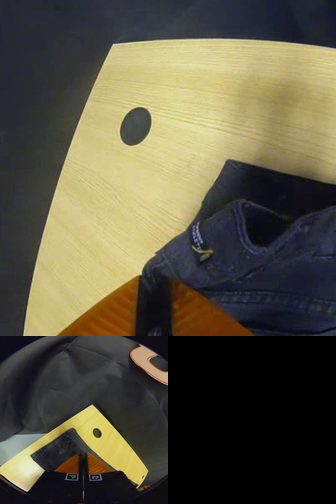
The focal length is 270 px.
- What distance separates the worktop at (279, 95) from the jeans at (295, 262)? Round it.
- approx. 0.17 metres
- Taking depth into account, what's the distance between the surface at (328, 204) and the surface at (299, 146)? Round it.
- approx. 0.06 metres
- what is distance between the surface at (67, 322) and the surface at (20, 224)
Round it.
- approx. 0.20 metres
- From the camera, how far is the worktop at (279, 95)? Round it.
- approx. 0.23 metres
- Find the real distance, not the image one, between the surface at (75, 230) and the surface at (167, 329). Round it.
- approx. 0.31 metres
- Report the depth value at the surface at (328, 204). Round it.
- approx. 0.18 metres
